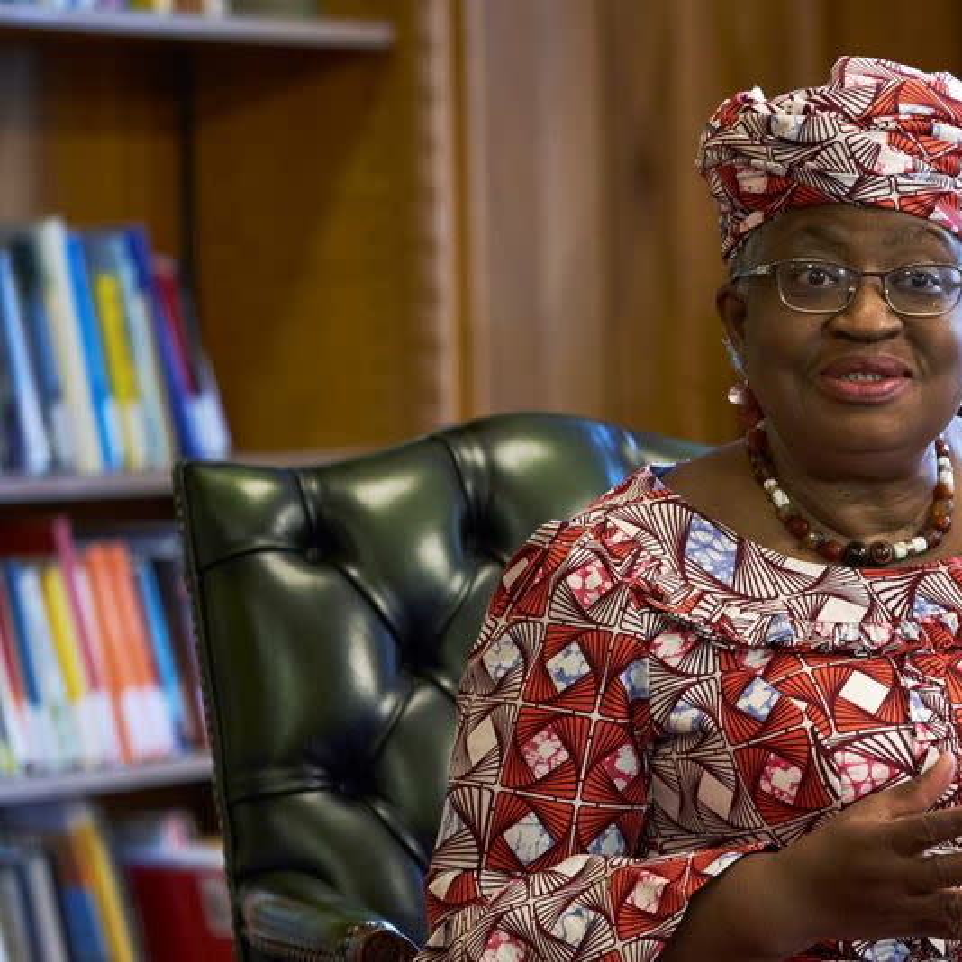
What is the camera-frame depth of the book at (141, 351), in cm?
496.5
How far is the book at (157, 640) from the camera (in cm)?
496.8
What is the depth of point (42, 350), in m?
4.842
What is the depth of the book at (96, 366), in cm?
489.5
